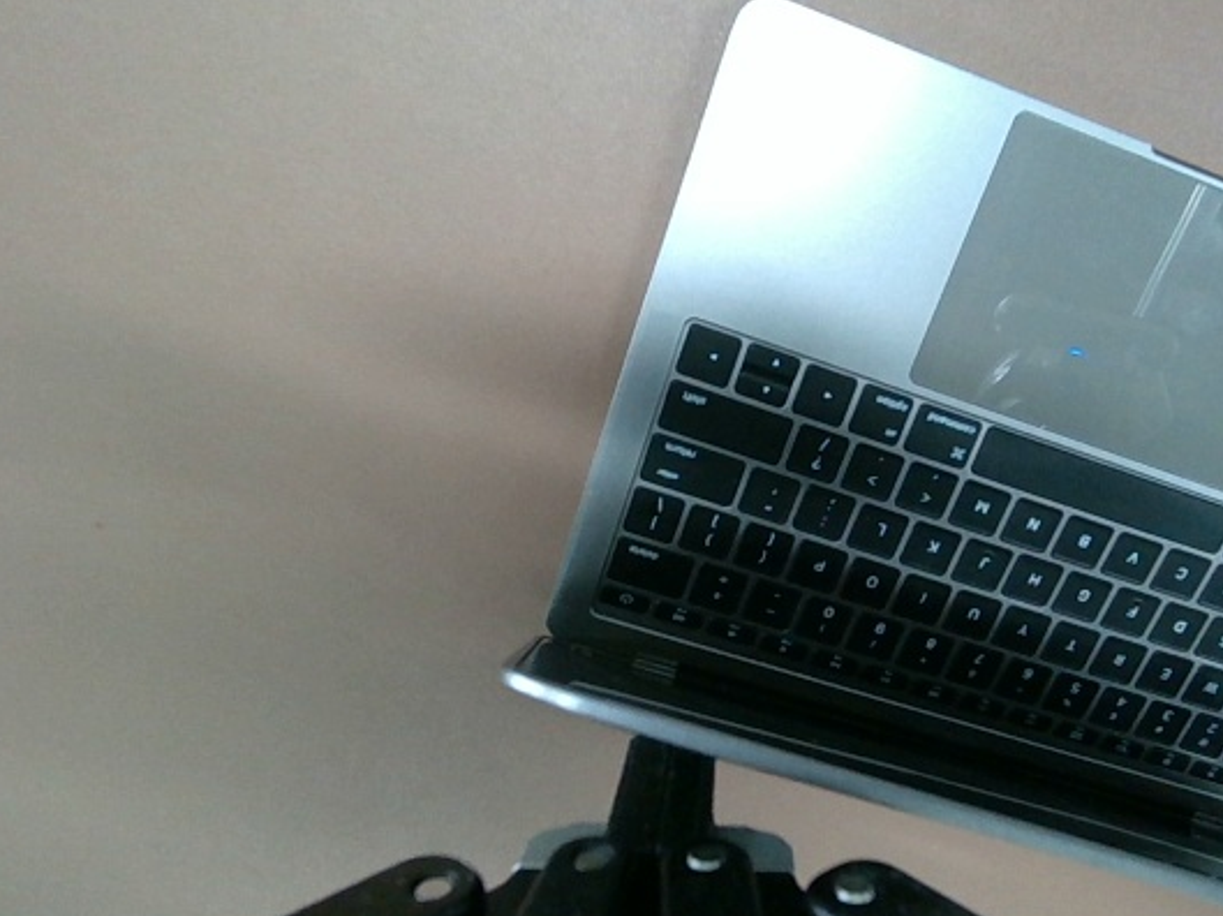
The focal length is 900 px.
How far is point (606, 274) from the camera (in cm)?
27.2
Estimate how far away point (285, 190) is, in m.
0.26
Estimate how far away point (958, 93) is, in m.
0.25
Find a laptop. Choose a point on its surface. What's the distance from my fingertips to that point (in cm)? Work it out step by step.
Where the fingertips would meet: pixel (669, 791), depth ≈ 16.4 cm
Laptop: pixel (1020, 510), depth ≈ 29.2 cm
Forward = object depth - fingertip depth = 29.2 - 16.4 = 12.8 cm
Right of the fingertips ≈ 10.6 cm
Down from the fingertips ≈ -4.3 cm
Total distance = √(forward² + right² + down²) = √(12.8² + 10.6² + (-4.3)²) = 17.2 cm
